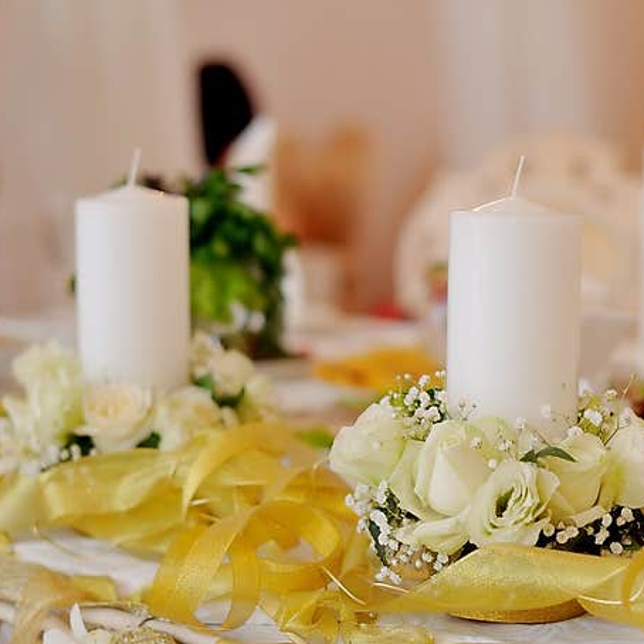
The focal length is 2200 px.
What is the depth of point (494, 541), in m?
1.325
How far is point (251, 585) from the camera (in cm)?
138.9
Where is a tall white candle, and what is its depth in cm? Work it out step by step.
Pixel: (515, 311)
Opposite edges: (512, 197), (515, 419)
Size in pixels = √((515 − 512)² + (419 − 197)²) = 222 px
Real size ≈ 13.8 cm
Distance = focal length × real size ÷ size in pixels = 2200 × 13.8 ÷ 222 = 136.8 cm
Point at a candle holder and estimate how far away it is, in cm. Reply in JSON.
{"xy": [498, 484], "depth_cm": 132.7}
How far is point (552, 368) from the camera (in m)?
1.373
